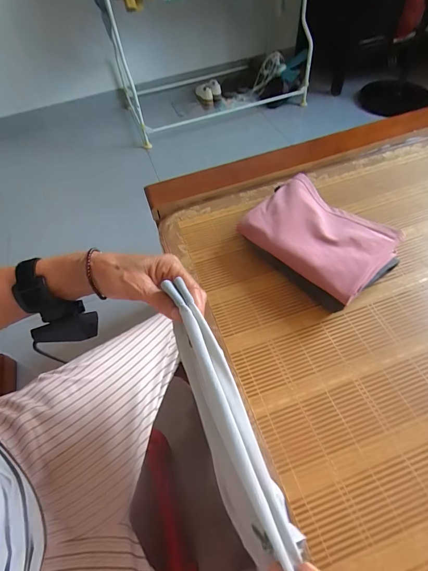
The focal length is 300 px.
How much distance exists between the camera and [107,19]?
125.0 centimetres

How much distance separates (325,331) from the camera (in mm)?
533

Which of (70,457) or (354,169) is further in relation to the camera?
(354,169)

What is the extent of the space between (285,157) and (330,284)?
0.42 m

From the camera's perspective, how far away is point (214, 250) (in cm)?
65.4

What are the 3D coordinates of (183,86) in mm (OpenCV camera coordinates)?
(-204, -1336, 2025)

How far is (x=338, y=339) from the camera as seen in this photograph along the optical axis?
0.52 meters

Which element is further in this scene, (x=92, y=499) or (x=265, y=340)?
(x=265, y=340)

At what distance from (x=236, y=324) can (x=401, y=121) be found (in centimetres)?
77.2

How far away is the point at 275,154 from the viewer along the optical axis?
0.77 m

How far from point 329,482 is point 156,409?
0.868ft

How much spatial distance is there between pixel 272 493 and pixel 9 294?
29.9 centimetres

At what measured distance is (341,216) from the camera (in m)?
0.60

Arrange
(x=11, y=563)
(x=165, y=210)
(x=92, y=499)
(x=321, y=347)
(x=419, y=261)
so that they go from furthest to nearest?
1. (x=165, y=210)
2. (x=419, y=261)
3. (x=321, y=347)
4. (x=92, y=499)
5. (x=11, y=563)

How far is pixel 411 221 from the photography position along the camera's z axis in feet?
2.17

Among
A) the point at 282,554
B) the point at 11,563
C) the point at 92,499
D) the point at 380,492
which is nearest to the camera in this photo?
the point at 282,554

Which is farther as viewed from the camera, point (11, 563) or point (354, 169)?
point (354, 169)

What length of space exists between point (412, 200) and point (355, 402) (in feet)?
1.64

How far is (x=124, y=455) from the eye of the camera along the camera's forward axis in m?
0.40

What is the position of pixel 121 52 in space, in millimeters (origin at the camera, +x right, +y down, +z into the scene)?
(-449, -1126, 1458)

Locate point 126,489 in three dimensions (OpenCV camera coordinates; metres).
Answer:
(-0.110, 0.256, 0.379)

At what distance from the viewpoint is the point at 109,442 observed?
1.321ft

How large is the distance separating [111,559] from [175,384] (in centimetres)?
80.4
